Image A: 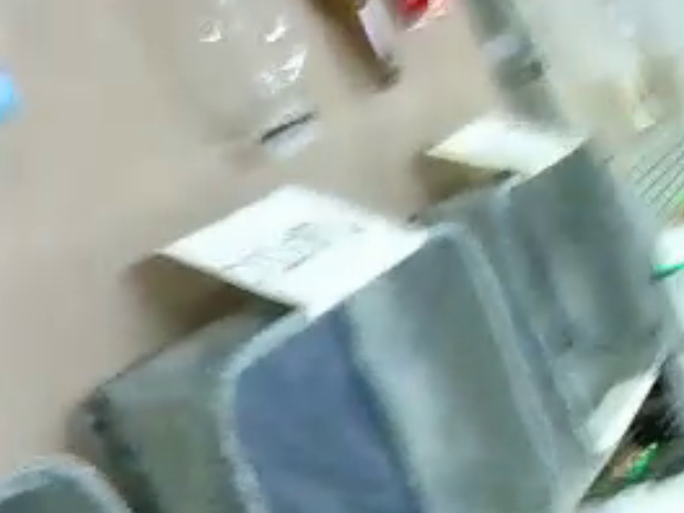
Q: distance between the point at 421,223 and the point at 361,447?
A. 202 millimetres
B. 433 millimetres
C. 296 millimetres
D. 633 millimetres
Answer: A.
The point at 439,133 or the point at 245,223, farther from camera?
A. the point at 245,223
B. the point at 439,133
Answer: B.
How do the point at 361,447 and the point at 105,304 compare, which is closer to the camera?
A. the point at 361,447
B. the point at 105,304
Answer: B.
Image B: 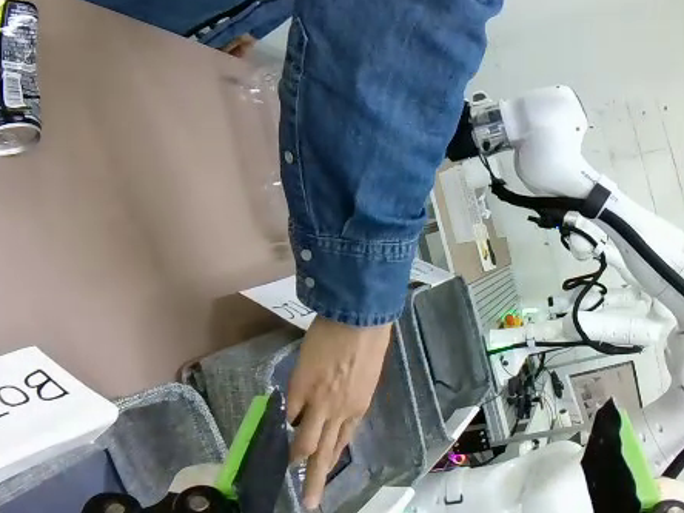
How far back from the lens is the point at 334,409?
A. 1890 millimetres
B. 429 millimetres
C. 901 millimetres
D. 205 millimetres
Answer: B.
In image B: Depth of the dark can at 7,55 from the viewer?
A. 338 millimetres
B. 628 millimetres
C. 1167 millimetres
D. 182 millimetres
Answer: A.
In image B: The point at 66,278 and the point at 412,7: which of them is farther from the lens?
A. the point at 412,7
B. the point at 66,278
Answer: B.
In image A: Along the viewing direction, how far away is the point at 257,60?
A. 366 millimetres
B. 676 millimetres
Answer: B.
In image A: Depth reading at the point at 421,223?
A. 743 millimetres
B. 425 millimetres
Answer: A.
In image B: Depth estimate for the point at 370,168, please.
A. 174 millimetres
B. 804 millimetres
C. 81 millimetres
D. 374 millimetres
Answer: D.
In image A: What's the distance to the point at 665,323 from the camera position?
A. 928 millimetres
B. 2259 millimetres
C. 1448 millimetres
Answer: A.
